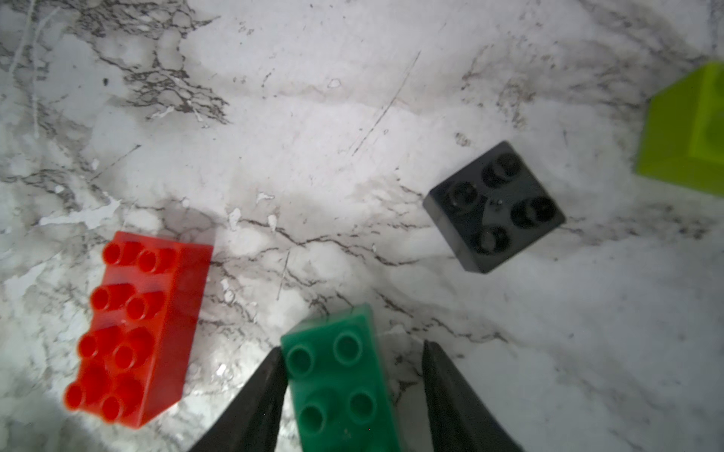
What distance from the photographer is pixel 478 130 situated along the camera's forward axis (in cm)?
10.5

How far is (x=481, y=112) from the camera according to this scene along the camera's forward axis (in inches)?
4.15

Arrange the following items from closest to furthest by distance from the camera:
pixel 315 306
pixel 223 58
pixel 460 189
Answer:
pixel 460 189
pixel 315 306
pixel 223 58

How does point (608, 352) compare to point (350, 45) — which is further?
point (350, 45)

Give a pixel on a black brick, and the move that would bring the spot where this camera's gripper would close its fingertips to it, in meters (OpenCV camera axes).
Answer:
(493, 205), offset (0.045, -0.055, -0.013)

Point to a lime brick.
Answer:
[686,129]

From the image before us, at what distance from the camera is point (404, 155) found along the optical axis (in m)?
0.108

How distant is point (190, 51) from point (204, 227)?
0.087m

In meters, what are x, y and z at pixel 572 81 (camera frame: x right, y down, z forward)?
(0.088, -0.052, 0.102)

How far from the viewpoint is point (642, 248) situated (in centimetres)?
9.1

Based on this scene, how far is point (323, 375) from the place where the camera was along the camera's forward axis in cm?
8.0

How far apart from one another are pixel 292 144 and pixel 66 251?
12.4cm

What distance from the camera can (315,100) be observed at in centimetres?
11.7

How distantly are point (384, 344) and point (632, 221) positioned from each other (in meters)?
0.100

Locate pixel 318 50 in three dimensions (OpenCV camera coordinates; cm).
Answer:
(-1.6, -7.5, 12.0)

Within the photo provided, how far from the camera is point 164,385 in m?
0.100

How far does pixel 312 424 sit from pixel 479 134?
0.115 m

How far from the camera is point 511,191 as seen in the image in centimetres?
8.2

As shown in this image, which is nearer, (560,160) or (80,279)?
(560,160)
